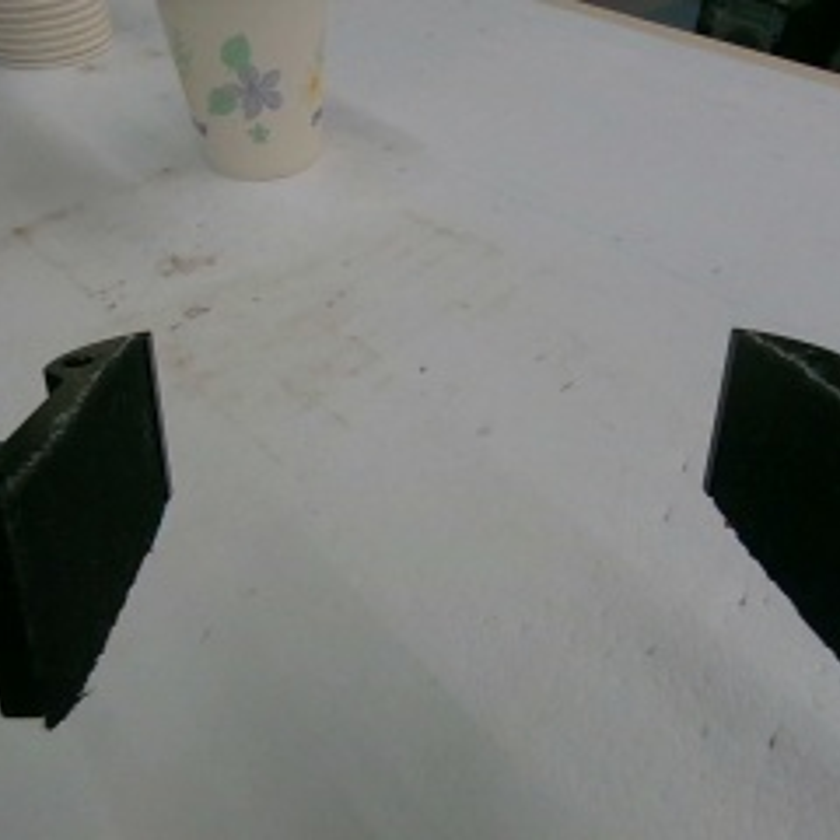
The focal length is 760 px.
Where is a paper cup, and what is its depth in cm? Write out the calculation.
Location: (246, 43)
Edge pixels: (183, 89), (323, 89)
Size in pixels = 323 - 183 = 140 px
True size ≈ 5.7 cm
Distance = focal length · true size / size in pixels = 760 · 5.7 / 140 = 30.9 cm
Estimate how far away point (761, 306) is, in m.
0.257
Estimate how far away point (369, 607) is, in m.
0.180
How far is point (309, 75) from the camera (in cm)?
30.7
